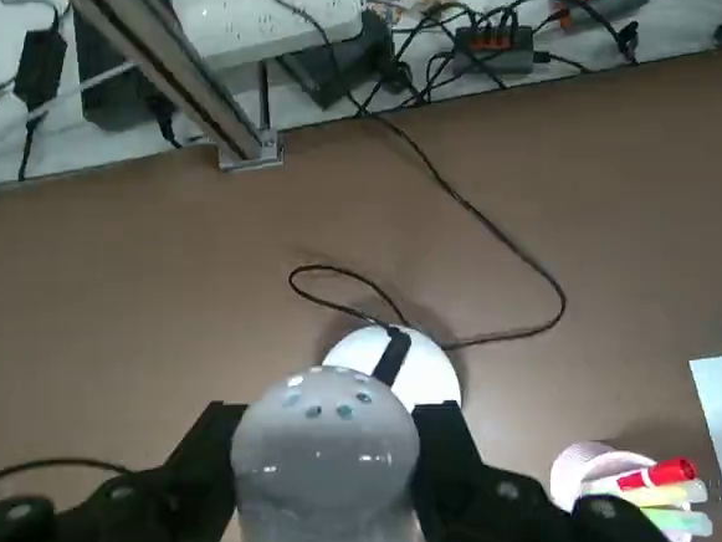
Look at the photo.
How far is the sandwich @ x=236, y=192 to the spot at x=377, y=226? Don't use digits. not in frame
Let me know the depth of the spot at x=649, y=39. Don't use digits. twenty-two inches
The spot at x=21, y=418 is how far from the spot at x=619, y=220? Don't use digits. twenty-nine inches
